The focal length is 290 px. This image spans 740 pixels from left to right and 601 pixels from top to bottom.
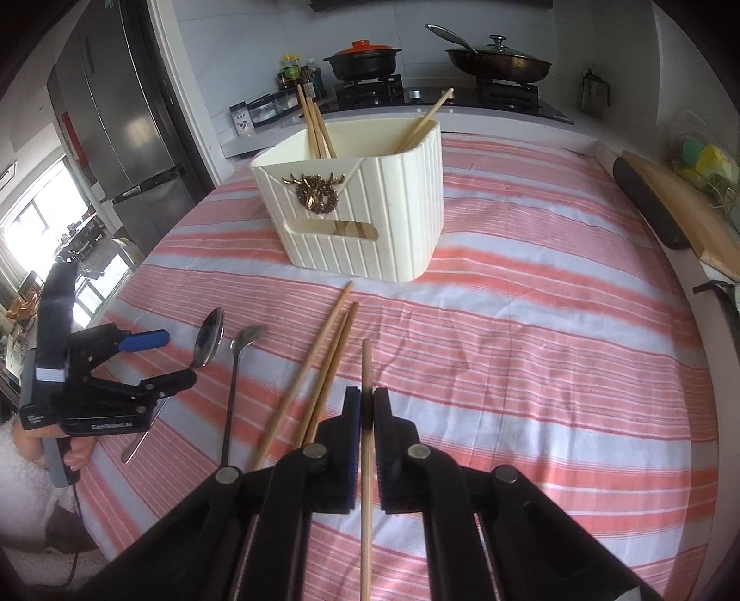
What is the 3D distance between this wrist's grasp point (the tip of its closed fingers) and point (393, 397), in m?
0.074

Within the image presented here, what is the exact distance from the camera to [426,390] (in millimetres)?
197

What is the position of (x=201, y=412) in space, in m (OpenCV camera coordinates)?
(-0.145, 0.083, 0.213)

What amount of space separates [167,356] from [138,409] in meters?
0.124

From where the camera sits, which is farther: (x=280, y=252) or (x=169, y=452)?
(x=280, y=252)

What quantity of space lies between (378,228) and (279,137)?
63.8 cm

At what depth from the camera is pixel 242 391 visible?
0.220 metres

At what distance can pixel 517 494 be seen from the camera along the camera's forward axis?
5.2cm

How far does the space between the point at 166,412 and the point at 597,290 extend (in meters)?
0.444

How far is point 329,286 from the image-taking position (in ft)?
0.898

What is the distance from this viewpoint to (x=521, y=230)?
0.276 meters

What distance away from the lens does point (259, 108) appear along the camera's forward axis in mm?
674

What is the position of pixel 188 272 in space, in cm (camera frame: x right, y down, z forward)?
(-25.4, -6.8, 35.0)

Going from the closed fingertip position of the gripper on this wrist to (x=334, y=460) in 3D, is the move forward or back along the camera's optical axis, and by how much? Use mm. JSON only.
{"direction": "back", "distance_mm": 57}

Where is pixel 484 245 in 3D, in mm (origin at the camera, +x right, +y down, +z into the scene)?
(124, -77, 271)

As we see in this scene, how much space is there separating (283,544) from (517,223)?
347 millimetres

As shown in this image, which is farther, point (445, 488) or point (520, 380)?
point (520, 380)

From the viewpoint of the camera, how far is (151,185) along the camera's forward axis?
0.811m

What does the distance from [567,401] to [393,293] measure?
0.176 m

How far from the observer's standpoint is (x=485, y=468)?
15.4 centimetres

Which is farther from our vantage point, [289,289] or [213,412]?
[289,289]

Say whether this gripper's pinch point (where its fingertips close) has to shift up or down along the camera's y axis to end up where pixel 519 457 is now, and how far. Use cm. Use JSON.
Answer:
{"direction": "down", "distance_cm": 5.5}

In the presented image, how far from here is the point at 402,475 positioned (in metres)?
0.069

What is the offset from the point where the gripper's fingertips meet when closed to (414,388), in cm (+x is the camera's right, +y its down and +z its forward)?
(3.5, 1.3, 7.0)

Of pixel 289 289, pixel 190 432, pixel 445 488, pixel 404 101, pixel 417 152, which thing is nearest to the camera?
pixel 445 488

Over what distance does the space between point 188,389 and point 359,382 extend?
168 millimetres

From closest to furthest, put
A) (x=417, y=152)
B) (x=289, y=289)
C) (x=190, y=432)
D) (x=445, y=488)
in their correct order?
1. (x=445, y=488)
2. (x=417, y=152)
3. (x=190, y=432)
4. (x=289, y=289)
